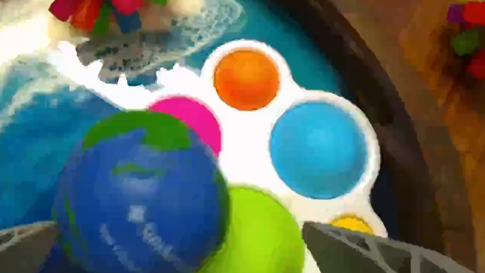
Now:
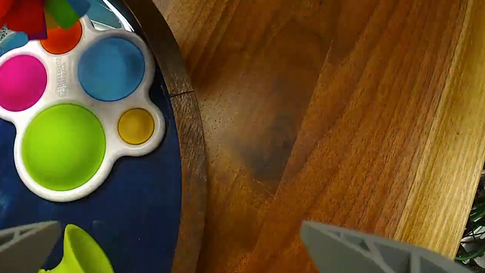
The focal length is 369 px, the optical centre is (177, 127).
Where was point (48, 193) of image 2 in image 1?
out of view
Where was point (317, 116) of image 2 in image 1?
out of view
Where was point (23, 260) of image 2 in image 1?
on the gripper
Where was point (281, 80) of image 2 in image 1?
out of view
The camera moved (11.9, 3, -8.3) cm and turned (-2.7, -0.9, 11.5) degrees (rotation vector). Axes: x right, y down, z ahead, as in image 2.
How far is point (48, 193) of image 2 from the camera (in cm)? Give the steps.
Match in image 1: out of view, so can't triangulate
Estimated depth ≈ 24.3 cm
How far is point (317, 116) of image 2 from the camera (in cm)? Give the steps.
Match in image 1: out of view, so can't triangulate
Estimated depth ≈ 25.8 cm
